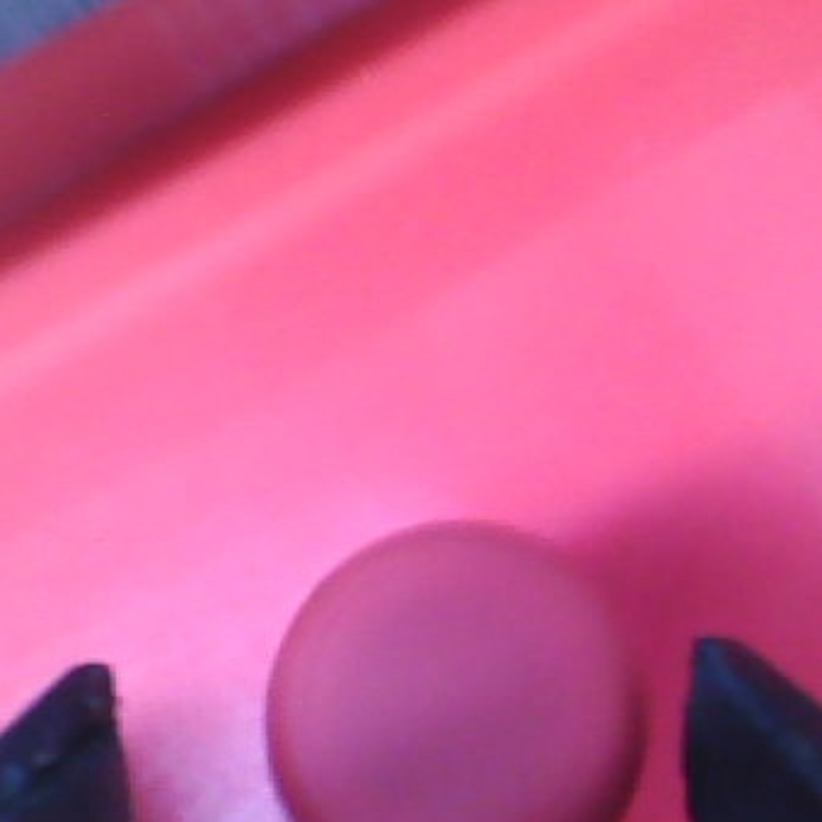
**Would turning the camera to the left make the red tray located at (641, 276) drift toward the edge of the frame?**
yes

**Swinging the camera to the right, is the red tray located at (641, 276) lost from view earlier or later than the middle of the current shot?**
later

